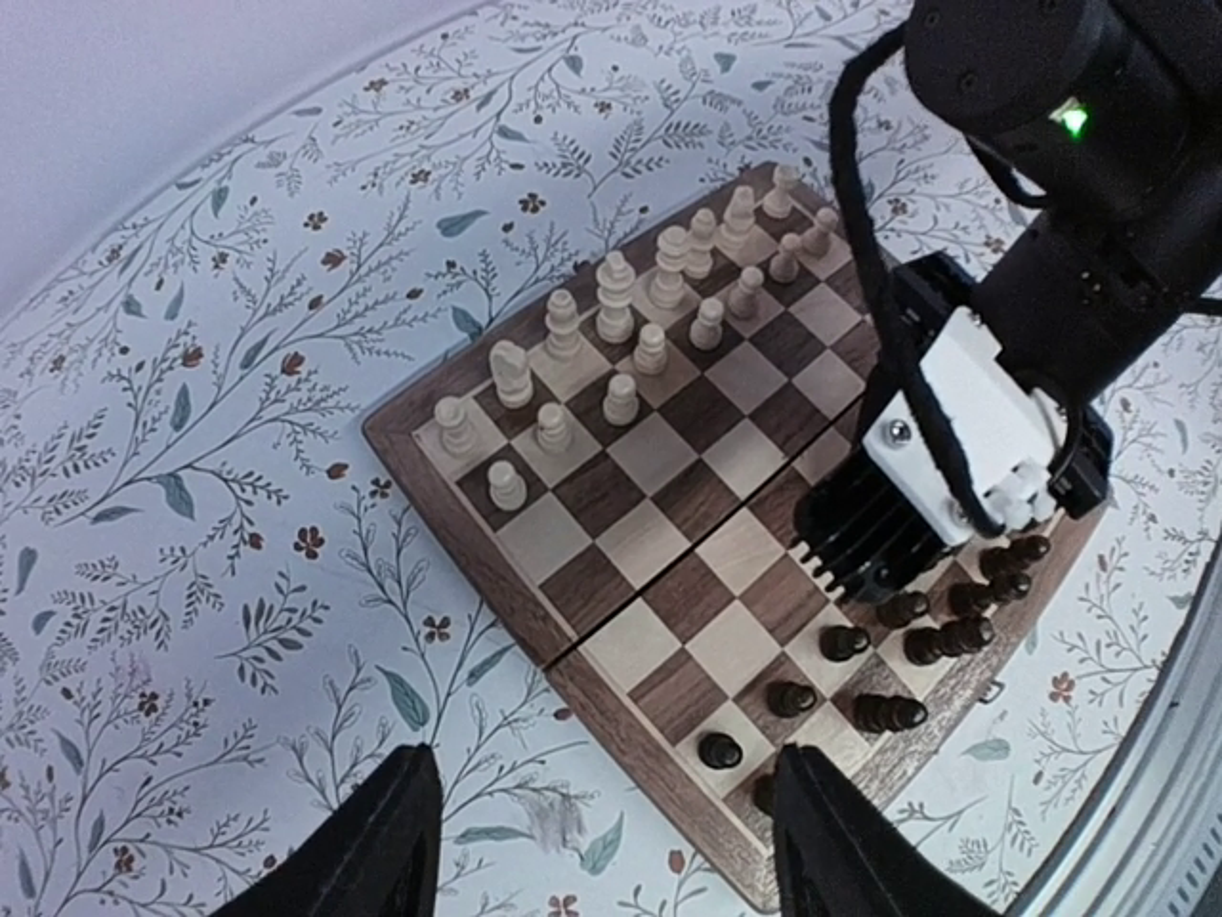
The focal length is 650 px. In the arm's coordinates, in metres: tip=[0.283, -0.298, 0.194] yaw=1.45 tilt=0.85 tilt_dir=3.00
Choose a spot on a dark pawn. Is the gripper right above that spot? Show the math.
Dark pawn: at (842, 644)
Spot straight below the gripper: (596, 738)
Gap right in the picture ≈ 0.097 m
Gap up in the picture ≈ 0.034 m
Picture right, in the arm's axes = (cos(yaw), sin(yaw)) = (cos(1.45), sin(1.45)) = (0.121, 0.993)
Picture up, in the arm's axes = (-sin(yaw), cos(yaw)) = (-0.993, 0.121)
Move = gap right · picture right + gap up · picture up = 0.097 · (0.121, 0.993) + 0.034 · (-0.993, 0.121) = (-0.022, 0.100) m
Target = tip + move = (0.283, -0.298) + (-0.022, 0.100) = (0.261, -0.198) m
Length of the move = √((-0.022)² + 0.100²) = 0.102 m
Lined up (within 0.02 m)? 0.102 ≥ 0.02, so no
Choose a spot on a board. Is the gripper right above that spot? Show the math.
Board: at (642, 568)
Spot straight below the gripper: (596, 738)
Gap right in the picture ≈ 0.018 m
Gap up in the picture ≈ 0.072 m
Picture right, in the arm's axes = (cos(yaw), sin(yaw)) = (cos(1.45), sin(1.45)) = (0.121, 0.993)
Picture up, in the arm's axes = (-sin(yaw), cos(yaw)) = (-0.993, 0.121)
Move = gap right · picture right + gap up · picture up = 0.018 · (0.121, 0.993) + 0.072 · (-0.993, 0.121) = (-0.069, 0.027) m
Target = tip + move = (0.283, -0.298) + (-0.069, 0.027) = (0.214, -0.271) m
Length of the move = √((-0.069)² + 0.027²) = 0.074 m
Lined up (within 0.02 m)? 0.074 ≥ 0.02, so no
